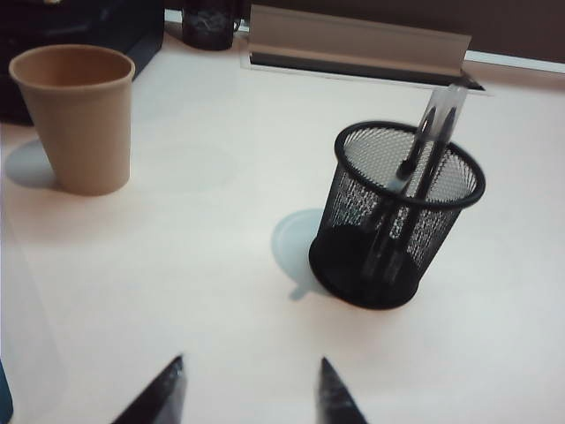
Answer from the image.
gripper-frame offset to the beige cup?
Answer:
About 13.2 cm left, 0.8 cm up and 19.3 cm forward.
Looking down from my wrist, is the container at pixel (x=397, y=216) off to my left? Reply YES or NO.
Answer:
NO
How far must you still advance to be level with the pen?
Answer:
Estimated 18.1 cm.
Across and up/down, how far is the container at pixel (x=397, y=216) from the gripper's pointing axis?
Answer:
Aligning the claw with the container at pixel (x=397, y=216) in the gripper frame takes 6.7 cm right and 2.9 cm down.
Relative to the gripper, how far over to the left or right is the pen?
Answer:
That's 10.2 cm right.
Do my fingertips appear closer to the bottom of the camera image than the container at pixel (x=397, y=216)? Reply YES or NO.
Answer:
YES.
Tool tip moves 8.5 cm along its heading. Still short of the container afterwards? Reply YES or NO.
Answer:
YES
